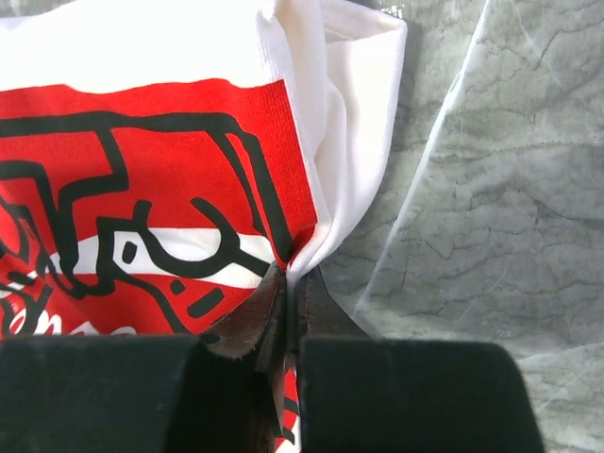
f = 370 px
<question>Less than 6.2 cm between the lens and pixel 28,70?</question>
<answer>No</answer>
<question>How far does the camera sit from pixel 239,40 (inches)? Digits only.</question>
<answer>4.1</answer>
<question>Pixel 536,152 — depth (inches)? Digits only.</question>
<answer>4.0</answer>
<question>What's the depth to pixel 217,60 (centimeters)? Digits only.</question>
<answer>11.1</answer>
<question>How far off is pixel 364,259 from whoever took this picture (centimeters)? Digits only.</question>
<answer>13.9</answer>
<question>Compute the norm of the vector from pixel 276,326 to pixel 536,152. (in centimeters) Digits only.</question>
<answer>8.5</answer>
